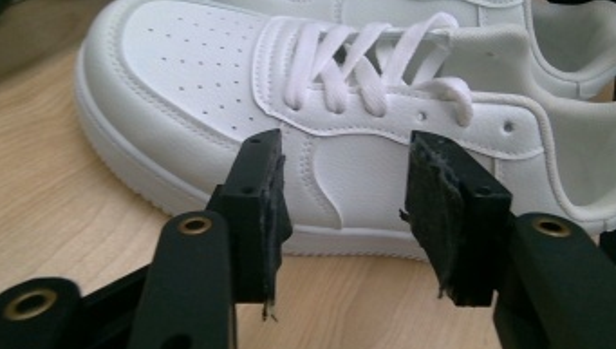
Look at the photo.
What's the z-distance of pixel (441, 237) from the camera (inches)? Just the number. 3.5
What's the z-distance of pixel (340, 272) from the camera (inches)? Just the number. 7.9
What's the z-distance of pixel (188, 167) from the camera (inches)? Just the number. 6.3
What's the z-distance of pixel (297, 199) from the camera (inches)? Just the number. 6.2
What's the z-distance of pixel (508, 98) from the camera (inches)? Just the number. 5.8
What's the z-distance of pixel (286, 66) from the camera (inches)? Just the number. 6.0
